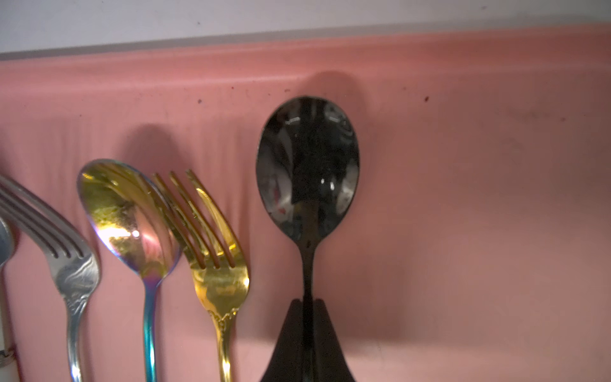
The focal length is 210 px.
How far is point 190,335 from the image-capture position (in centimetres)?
10.4

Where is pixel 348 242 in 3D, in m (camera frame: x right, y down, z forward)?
(0.018, 0.022, 0.094)

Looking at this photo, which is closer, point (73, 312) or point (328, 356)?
point (328, 356)

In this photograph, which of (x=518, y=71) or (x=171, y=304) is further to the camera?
(x=171, y=304)

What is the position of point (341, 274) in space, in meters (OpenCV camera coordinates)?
(0.015, 0.035, 0.095)

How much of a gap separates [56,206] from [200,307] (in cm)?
8.6

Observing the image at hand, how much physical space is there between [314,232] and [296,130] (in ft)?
0.118

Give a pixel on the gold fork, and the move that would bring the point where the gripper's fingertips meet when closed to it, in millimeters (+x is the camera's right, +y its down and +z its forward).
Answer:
[218, 281], offset (-40, -12, 1)

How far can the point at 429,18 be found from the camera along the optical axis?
0.282ft

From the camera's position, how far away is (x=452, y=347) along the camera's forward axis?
0.305 ft

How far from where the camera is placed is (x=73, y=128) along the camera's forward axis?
4.00 inches

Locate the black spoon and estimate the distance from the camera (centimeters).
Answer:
(307,165), 7.8 centimeters

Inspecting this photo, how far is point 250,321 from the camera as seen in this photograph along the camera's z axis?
0.101 meters

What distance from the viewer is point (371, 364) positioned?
3.81 inches

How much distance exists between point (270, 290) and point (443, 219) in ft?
0.266

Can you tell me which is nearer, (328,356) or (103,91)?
(328,356)

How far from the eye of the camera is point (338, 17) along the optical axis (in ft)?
0.294

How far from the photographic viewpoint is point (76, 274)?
10.5 centimetres

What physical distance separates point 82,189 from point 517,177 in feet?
0.562
